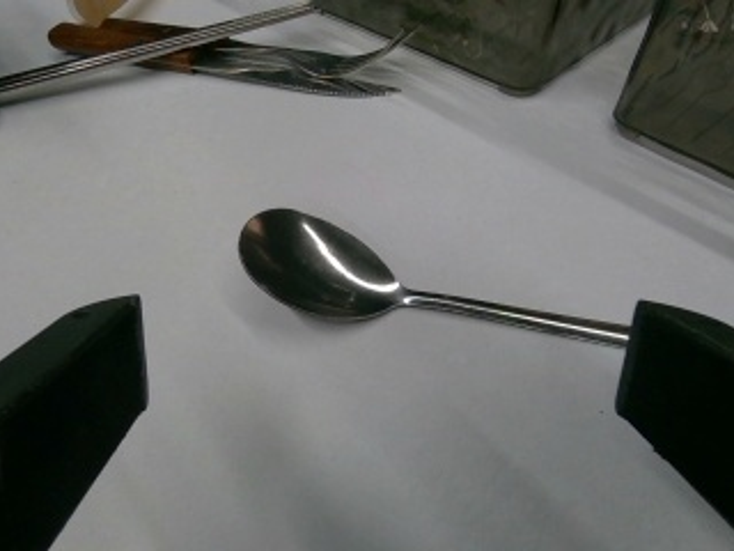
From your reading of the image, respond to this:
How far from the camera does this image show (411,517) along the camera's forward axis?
0.114 meters

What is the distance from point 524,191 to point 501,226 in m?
0.018

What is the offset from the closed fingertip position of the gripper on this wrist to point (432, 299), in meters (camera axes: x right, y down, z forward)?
(0.019, 0.001, 0.038)

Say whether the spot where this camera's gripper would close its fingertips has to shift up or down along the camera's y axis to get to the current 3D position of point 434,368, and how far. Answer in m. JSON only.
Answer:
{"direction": "down", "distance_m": 0.019}

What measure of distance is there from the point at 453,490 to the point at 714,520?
0.054m

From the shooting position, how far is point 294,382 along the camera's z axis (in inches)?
5.40

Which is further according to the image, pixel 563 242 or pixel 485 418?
pixel 563 242

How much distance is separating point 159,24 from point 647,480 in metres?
0.293

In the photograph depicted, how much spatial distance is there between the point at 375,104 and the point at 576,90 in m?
0.084

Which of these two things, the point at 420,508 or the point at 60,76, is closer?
the point at 420,508

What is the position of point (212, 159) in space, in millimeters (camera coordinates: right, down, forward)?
(-64, -48, 202)

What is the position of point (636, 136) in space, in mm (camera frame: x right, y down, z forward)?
(101, -52, 194)

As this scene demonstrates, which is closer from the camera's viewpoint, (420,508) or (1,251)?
(420,508)

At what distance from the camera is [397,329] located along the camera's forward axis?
0.478 ft

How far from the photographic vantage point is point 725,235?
158mm

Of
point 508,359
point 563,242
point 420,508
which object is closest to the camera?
point 420,508

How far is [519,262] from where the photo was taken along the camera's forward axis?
0.516 feet

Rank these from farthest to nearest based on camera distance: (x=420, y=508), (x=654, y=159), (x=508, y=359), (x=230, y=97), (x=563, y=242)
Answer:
(x=230, y=97), (x=654, y=159), (x=563, y=242), (x=508, y=359), (x=420, y=508)

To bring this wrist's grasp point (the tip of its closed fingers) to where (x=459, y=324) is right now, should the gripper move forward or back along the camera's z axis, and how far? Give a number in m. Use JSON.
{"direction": "forward", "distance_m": 0.032}

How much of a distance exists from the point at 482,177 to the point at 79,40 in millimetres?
231

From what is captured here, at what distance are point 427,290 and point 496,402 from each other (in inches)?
1.56

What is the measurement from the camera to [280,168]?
19.5 cm

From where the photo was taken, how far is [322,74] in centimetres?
23.3

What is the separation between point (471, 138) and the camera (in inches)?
7.73

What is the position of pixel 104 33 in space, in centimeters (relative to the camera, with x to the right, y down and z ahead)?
(-14.2, -13.1, 25.9)

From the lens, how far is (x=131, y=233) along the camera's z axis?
0.587 ft

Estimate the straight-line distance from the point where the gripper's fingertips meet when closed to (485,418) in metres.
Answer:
0.044
